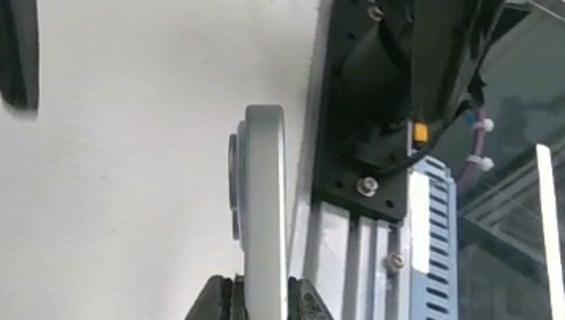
range point (299, 201) to the thin silver-edged black phone at (263, 186) = 31.8cm
true distance point (111, 260) to point (233, 81) = 16.1cm
distance from point (34, 271) to point (220, 311) = 25.7cm
3D dist point (178, 165) to point (238, 319) = 30.9cm
the thin silver-edged black phone at (263, 186) depth (from camera) = 13.0cm
point (111, 260) range from camera = 36.6cm
farther one between point (299, 201) and point (238, 319) = Point (299, 201)
point (220, 311) depth (from camera) = 11.7cm
